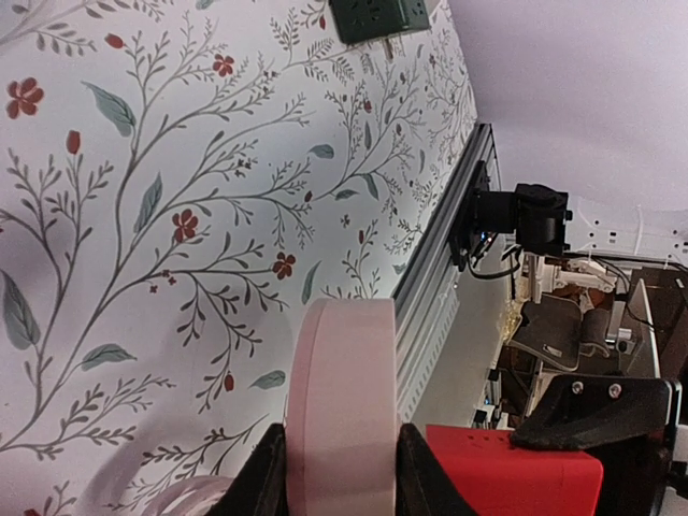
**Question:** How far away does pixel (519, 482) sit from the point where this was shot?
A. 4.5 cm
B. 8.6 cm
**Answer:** B

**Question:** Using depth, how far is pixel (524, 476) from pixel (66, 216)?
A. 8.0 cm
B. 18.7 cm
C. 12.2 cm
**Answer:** B

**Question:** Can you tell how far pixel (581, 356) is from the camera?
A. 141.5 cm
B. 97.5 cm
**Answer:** A

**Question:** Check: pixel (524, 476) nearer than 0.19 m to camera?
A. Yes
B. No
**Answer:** A

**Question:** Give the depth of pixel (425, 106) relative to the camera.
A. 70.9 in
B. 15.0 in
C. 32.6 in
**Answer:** B

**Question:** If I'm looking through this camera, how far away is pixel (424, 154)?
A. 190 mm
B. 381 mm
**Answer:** B

